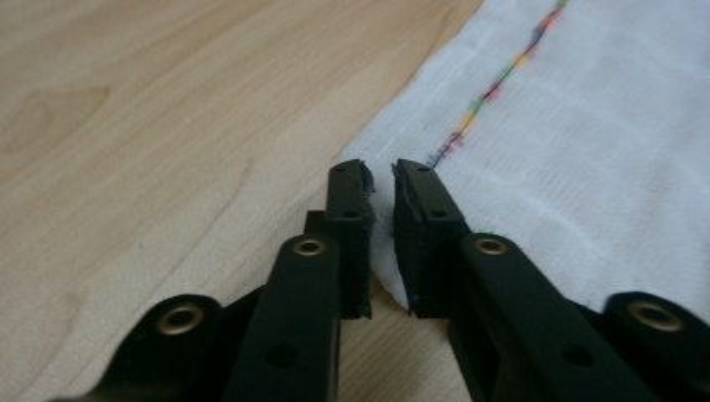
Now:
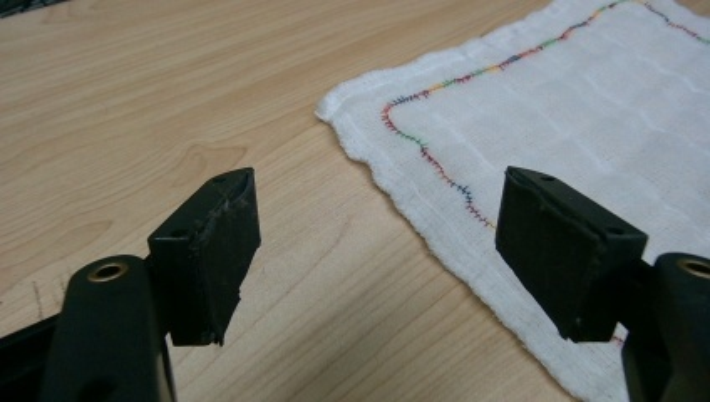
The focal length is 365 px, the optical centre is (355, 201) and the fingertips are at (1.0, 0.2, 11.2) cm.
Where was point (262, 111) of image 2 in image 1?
[126, 38]
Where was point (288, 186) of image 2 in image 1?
[168, 132]
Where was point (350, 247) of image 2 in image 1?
[254, 197]
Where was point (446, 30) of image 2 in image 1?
out of view
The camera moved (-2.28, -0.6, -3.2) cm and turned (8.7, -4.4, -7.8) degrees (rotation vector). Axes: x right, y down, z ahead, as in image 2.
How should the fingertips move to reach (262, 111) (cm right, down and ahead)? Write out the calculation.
Match in image 1: (126, 38)
Lens distortion: small
Corrected for the turn = (126, 38) rotated by (-8.7, 4.4, 7.8) degrees = (193, 81)
Parallax in x = 193 - 262 = -69 px
Pixels from centre = 193 - 355 = -162 px
Depth = (focal length * move right - pixels from centre * move ahead) / parallax = (365 * (-2.28) - (-162) * (-3.2)) / (-69) = (-832.2 - 518.4) / (-69) = -1350.6 / (-69) = 19.6 cm
Right of the camera = (x - centre x) * depth / focal length = (262 - 355) * 19.6 / 365 = -5.0 cm
Down from the camera = (y - centre y) * depth / focal length = (111 - 201) * 19.6 / 365 = -4.8 cm
From the fingertips = (right, down, depth) - fingertips = (-5.0, -4.8, 19.6) - (1.0, 0.2, 11.2) = (-6.0, -5.0, 8.4) cm
Would the fingertips close on that exact spot? no
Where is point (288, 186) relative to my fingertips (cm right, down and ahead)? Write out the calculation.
Match in image 1: (168, 132)
Lens distortion: small
Corrected for the turn = (168, 132) rotated by (-8.7, 4.4, 7.8) degrees = (212, 168)
Parallax in x = 212 - 288 = -76 px
Pixels from centre = 212 - 355 = -143 px
Depth = (focal length * move right - pixels from centre * move ahead) / parallax = (365 * (-2.28) - (-143) * (-3.2)) / (-76) = (-832.2 - 457.6) / (-76) = -1289.8 / (-76) = 17.0 cm
Right of the camera = (x - centre x) * depth / focal length = (288 - 355) * 17.0 / 365 = -3.1 cm
Down from the camera = (y - centre y) * depth / focal length = (186 - 201) * 17.0 / 365 = -0.7 cm
From the fingertips = (right, down, depth) - fingertips = (-3.1, -0.7, 17.0) - (1.0, 0.2, 11.2) = (-4.1, -0.9, 5.8) cm
Would the fingertips close on that exact spot? no
